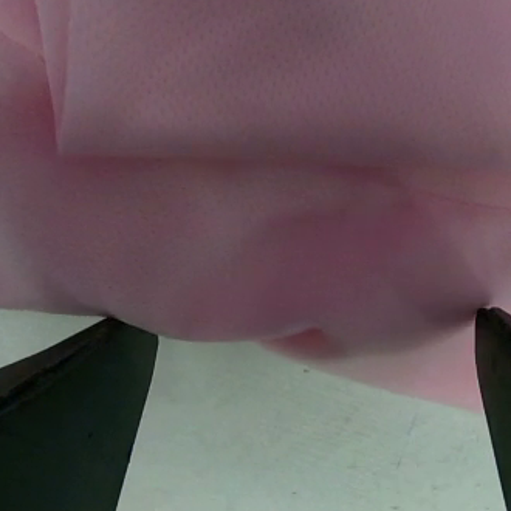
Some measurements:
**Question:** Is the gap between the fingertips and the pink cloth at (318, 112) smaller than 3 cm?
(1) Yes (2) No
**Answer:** (2)

